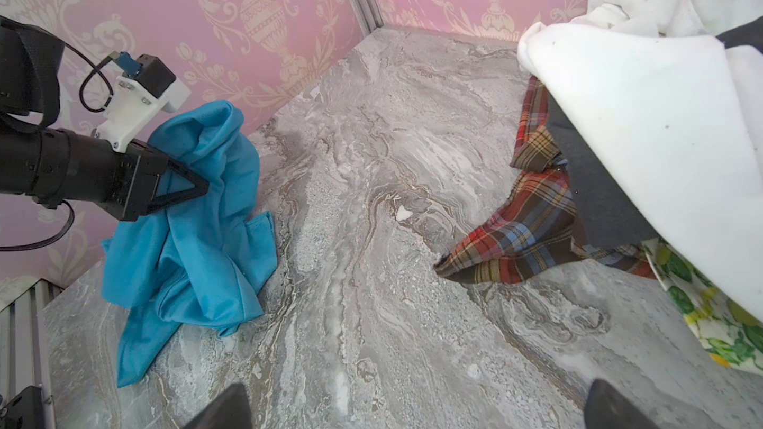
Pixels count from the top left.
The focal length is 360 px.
fingertips to the white cloth @ (737, 182) along approach axis (inches) = 3.9
claw alignment to the white cloth @ (737, 182) (inches) = right: 6.5 / up: 0.5
